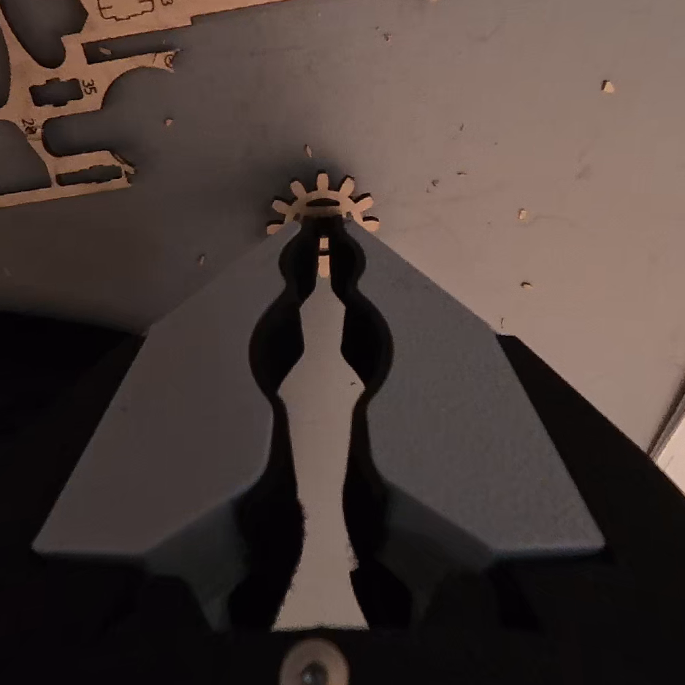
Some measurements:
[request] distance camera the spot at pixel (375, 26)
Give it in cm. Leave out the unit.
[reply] 13.8
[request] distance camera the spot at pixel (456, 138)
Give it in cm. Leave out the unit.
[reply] 15.3
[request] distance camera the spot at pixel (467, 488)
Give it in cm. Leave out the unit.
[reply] 7.4
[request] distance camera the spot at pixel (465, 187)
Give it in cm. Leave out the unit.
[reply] 16.0
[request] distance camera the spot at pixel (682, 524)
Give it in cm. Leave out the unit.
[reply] 7.1
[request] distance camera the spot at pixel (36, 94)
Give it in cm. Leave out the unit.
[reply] 13.7
